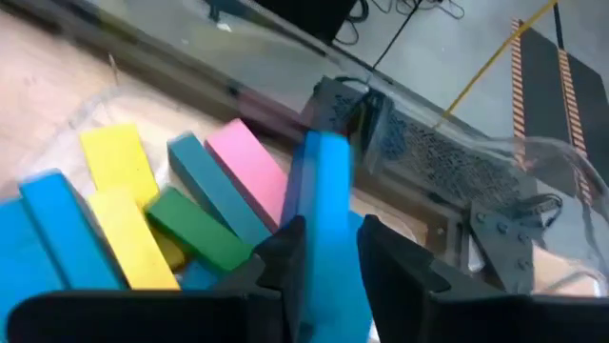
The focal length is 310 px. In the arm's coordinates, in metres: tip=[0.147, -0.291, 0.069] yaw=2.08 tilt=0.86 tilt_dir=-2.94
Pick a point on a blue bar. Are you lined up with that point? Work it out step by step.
Blue bar: pixel (327, 206)
Going straight down, the gripper lands at: (324, 233)
Offset right in the picture ≈ 0.002 m
Offset up in the picture ≈ 0.012 m
Picture right, in the arm's axes = (cos(yaw), sin(yaw)) = (cos(2.08), sin(2.08)) = (-0.487, 0.873)
Picture up, in the arm's axes = (-sin(yaw), cos(yaw)) = (-0.873, -0.487)
Move = offset right · picture right + offset up · picture up = 0.002 · (-0.487, 0.873) + 0.012 · (-0.873, -0.487) = (-0.011, -0.004) m
New position = tip + move = (0.147, -0.291) + (-0.011, -0.004) = (0.136, -0.295) m
Length of the move = √((-0.011)² + (-0.004)²) = 0.012 m
Lined up (within 0.02 m)? 0.012 < 0.02, so yes
